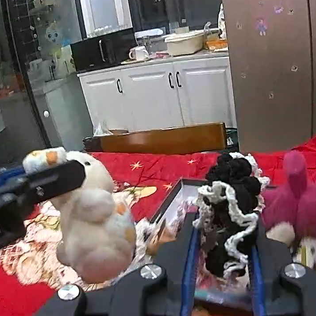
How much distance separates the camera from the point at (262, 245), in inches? Estimated at 3.5 inches.
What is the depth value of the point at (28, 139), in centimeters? Roughly 196.3 centimeters.
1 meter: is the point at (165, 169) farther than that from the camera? No
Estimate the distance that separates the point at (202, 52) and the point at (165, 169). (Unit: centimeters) About 138.6 centimeters apart.
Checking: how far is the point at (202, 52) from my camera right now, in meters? Close to 1.730 meters.
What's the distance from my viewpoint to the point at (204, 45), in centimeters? 182.1 centimeters or so.
